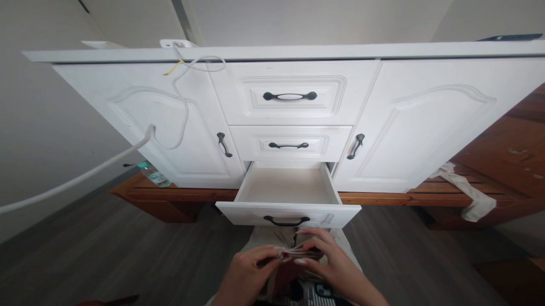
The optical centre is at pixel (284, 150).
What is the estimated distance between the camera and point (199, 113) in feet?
1.326

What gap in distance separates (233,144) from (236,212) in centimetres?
29.7

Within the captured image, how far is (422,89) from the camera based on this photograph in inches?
13.04

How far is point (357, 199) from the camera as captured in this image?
2.299ft

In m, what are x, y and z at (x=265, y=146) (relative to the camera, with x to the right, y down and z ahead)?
(-0.068, -0.019, 0.482)

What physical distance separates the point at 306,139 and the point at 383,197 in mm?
637

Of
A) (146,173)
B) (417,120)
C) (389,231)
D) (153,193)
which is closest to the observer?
(417,120)

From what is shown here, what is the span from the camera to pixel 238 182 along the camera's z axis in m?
0.668

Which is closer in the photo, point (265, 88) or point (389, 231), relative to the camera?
point (265, 88)

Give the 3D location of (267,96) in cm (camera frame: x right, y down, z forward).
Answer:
(-4.3, -18.8, 34.4)

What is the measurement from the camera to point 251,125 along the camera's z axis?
0.419 m

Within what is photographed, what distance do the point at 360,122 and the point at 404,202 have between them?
73.5cm

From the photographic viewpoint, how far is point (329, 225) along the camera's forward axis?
1.465ft

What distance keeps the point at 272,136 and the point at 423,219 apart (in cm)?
152.9

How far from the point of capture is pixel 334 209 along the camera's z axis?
0.365 metres

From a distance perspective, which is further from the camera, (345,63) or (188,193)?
(188,193)

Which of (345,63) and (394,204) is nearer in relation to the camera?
(345,63)

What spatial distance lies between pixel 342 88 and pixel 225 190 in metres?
0.779

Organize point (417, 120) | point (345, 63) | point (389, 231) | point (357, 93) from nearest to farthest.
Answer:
point (345, 63) → point (357, 93) → point (417, 120) → point (389, 231)

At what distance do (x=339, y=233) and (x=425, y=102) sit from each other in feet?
2.065

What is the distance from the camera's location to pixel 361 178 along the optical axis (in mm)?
596

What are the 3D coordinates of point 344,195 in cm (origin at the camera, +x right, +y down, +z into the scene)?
(32.0, 31.2, 69.5)

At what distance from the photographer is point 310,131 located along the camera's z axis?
43.2 centimetres
